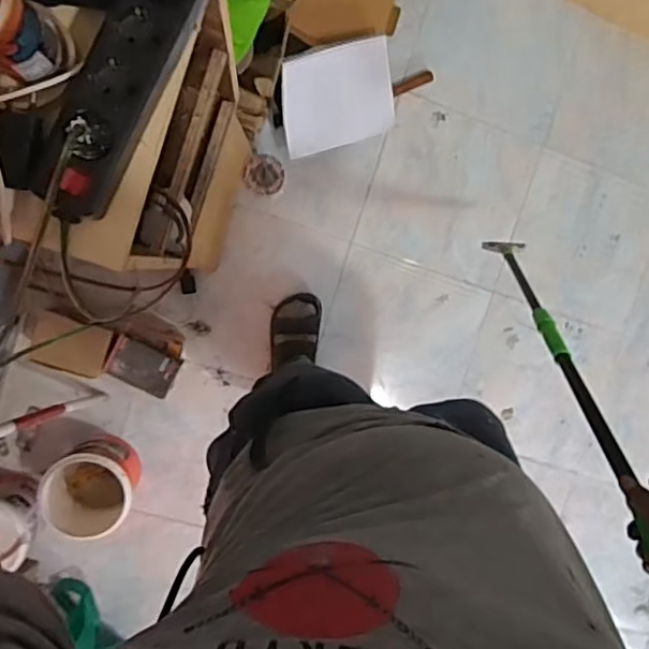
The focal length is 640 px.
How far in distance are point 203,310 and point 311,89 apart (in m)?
0.536

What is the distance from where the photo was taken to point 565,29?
145.1 centimetres

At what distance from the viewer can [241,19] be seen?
1.032m

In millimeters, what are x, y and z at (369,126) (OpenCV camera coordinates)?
(103, -451, 1443)

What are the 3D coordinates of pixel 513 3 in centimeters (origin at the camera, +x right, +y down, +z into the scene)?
(43.3, -73.5, 144.2)

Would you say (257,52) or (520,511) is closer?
(520,511)

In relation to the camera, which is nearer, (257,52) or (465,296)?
(257,52)

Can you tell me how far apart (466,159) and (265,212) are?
19.52 inches

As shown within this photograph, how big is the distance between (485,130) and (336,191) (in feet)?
1.265

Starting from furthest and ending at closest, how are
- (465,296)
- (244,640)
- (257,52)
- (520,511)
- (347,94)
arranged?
(465,296) → (347,94) → (257,52) → (520,511) → (244,640)

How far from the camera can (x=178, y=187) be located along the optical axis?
76.5 centimetres

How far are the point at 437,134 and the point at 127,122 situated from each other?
1.091 metres

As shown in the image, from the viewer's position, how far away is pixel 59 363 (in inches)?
51.06

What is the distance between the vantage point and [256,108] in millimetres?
1263

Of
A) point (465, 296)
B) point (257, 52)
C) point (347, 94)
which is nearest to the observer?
point (257, 52)

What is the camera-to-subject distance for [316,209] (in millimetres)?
1449

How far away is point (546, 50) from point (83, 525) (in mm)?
1474

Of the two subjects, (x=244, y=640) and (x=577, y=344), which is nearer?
(x=244, y=640)

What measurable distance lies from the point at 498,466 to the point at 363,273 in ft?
3.526

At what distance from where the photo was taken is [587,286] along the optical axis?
156.1 cm

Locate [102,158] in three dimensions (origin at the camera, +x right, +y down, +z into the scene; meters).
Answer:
(-0.175, -0.131, 0.509)

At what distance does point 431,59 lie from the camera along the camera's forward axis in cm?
148.5

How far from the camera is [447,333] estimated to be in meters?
1.542
